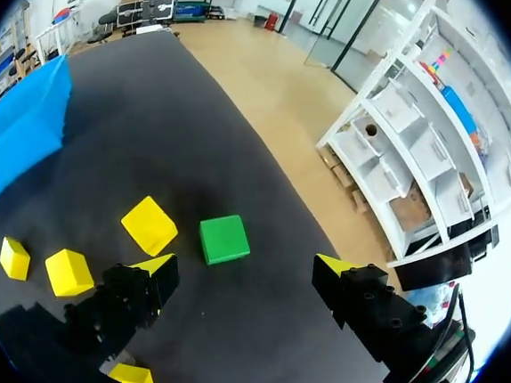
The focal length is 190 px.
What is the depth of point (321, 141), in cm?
127.8
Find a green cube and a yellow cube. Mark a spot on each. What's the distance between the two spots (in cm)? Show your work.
Green cube: pixel (223, 238), depth ≈ 12.6 cm
Yellow cube: pixel (149, 224), depth ≈ 11.4 cm
Difference across the image ≈ 5.2 cm
Depth difference = 12.6 − 11.4 = 1.2 cm
Total distance = √(difference across the image² + depth difference²) = √(5.2² + 1.2²) = 5.3 cm
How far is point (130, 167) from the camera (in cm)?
15.4
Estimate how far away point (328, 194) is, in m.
1.152
